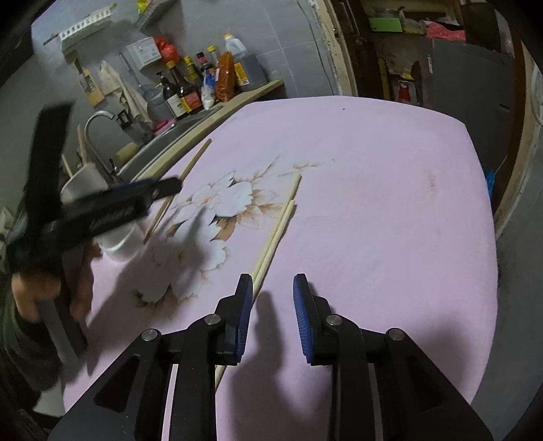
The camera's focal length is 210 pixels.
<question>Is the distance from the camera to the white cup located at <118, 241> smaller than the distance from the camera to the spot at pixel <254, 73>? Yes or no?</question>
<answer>yes</answer>
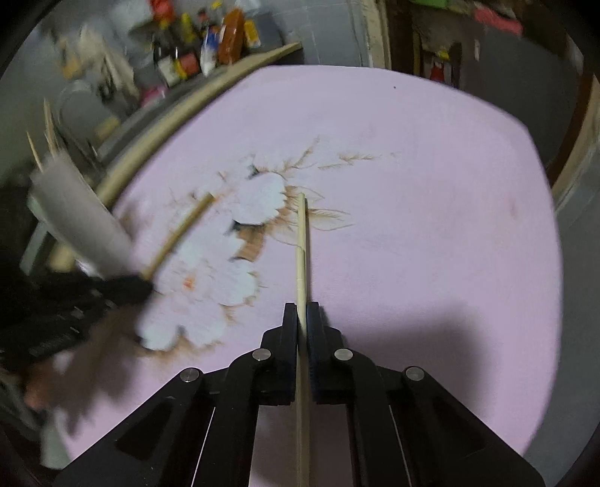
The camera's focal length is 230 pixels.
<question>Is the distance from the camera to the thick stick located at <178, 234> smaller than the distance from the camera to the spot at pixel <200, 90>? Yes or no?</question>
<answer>yes</answer>
